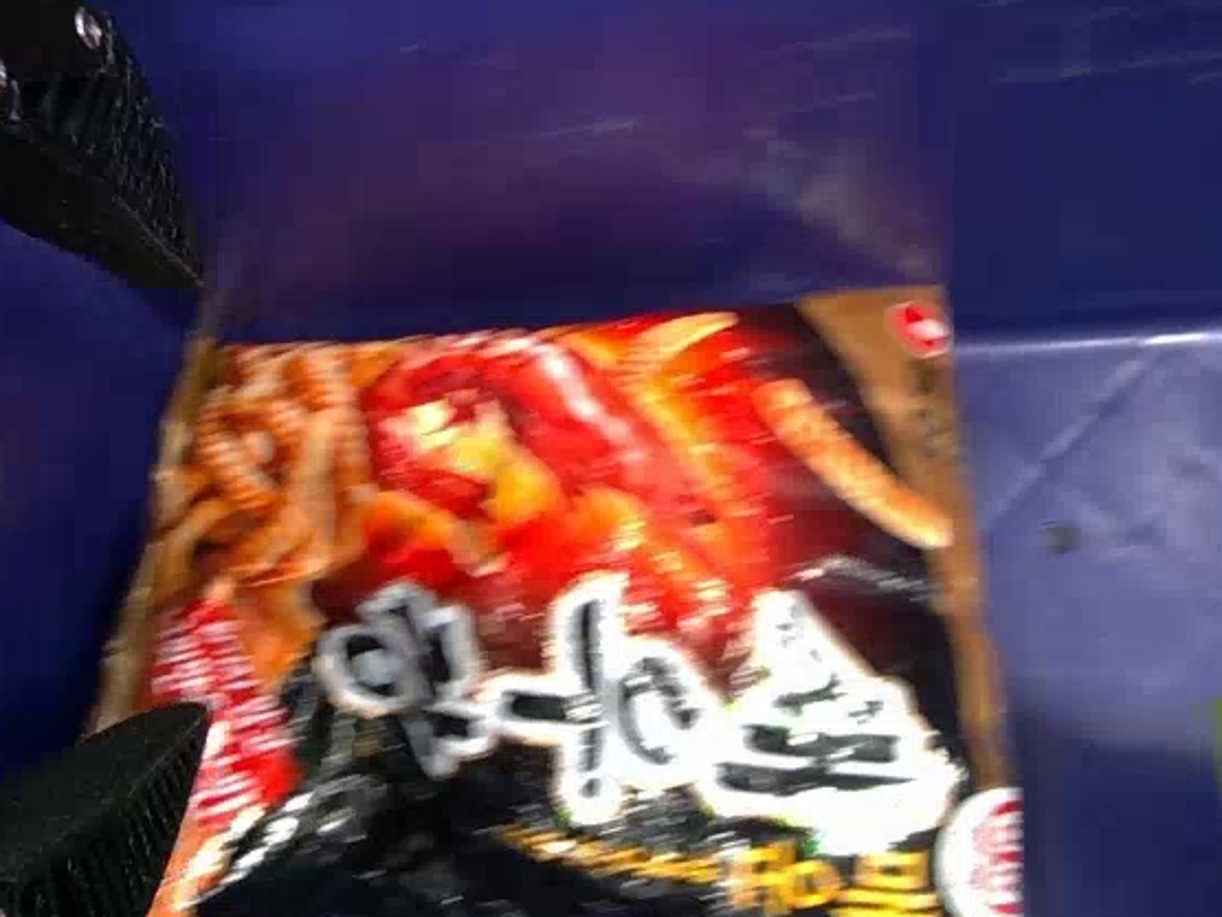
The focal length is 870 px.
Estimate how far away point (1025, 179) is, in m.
0.179
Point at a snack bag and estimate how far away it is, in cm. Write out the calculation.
Pixel: (572, 632)
Opposite edges: (100, 720), (987, 651)
Apparent span = √((987 − 100)² + (720 − 651)²) = 890 px
Actual span ≈ 19.5 cm
Depth = focal length × actual span / apparent span = 870 × 19.5 / 890 = 19.1 cm
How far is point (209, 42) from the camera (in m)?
0.166
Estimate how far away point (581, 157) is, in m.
0.184
